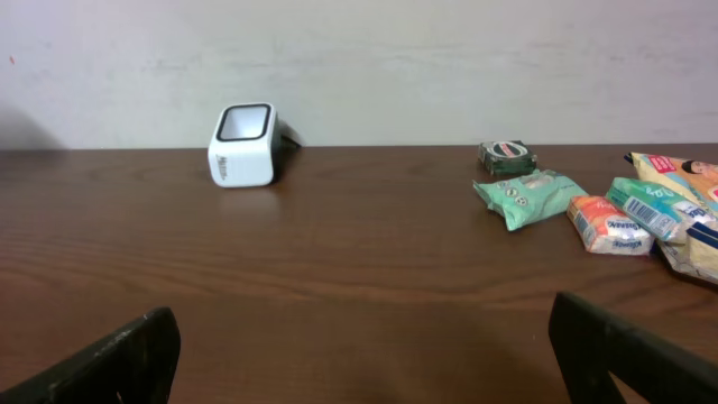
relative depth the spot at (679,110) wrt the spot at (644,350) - 47.1 cm.
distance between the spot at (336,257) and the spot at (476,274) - 14.0 cm.
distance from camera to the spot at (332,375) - 26.5 cm.
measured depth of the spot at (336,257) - 38.0 cm.
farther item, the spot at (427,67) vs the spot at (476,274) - The spot at (427,67).
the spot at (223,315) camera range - 32.0 cm.
